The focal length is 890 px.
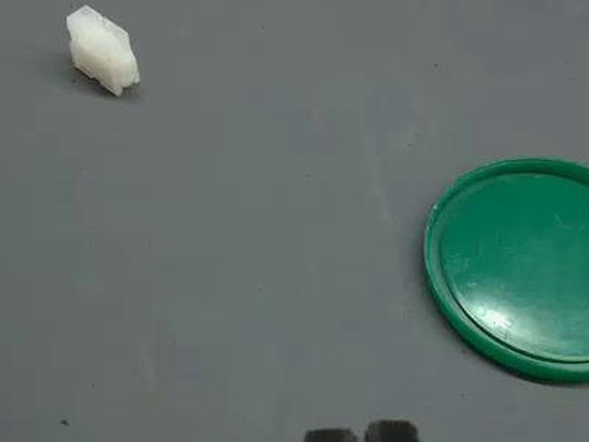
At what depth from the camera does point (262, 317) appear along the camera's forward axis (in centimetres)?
28.3

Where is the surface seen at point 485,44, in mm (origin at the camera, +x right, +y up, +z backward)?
(76, 70, -359)

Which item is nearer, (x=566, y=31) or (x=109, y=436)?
(x=109, y=436)

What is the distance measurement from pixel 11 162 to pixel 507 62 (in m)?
0.192

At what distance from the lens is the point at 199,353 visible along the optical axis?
0.276m

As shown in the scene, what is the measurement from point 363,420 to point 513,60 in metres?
0.166

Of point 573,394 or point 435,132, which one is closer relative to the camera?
point 573,394

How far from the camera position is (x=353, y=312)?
0.285m

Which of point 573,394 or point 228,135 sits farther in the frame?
point 228,135

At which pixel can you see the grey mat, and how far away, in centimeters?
(215, 309), 28.5 centimeters

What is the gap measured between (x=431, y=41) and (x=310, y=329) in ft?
0.463

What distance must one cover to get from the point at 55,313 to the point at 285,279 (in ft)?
0.242

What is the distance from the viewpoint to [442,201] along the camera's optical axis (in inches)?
11.95

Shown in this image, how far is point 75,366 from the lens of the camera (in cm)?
27.3

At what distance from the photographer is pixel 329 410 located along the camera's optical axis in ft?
0.868

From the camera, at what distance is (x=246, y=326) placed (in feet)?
0.923

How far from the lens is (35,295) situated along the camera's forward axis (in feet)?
0.945

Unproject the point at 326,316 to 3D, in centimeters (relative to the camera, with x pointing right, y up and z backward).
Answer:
(1.0, -3.1, -28.4)
